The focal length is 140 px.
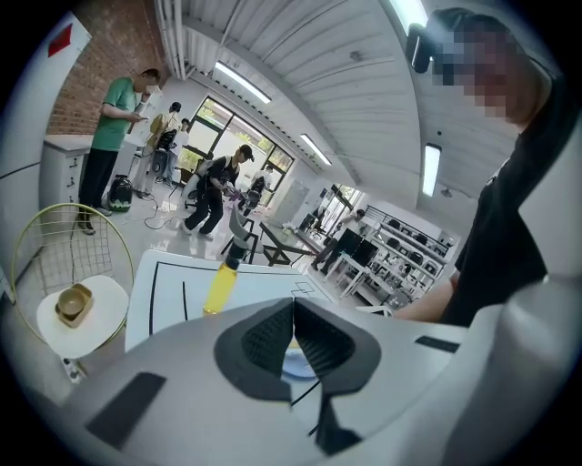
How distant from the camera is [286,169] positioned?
15.708 feet

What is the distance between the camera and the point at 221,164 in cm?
157.8

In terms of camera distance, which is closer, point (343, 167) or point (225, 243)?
point (225, 243)

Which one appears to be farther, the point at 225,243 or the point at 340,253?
the point at 340,253

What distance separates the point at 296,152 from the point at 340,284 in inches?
169.11

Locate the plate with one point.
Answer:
(296, 364)

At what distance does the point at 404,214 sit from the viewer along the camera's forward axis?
4139 mm

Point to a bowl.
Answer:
(73, 306)

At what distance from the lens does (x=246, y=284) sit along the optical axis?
46.0 centimetres

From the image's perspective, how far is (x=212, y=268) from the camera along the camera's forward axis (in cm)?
42.7

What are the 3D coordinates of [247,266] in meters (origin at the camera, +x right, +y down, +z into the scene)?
(-0.192, 0.148, 0.562)

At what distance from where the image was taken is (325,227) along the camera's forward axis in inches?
187.02

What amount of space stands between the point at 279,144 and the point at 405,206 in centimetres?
429.5

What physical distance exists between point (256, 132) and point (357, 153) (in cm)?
303.4

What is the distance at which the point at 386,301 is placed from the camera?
105.99 inches

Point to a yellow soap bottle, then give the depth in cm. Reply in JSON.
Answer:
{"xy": [222, 284], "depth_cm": 25.0}

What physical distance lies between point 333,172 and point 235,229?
4.356 meters

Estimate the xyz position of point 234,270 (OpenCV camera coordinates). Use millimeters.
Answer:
(-117, 78, 256)

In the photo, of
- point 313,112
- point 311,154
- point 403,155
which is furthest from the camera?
point 311,154

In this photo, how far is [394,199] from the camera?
337.4 centimetres
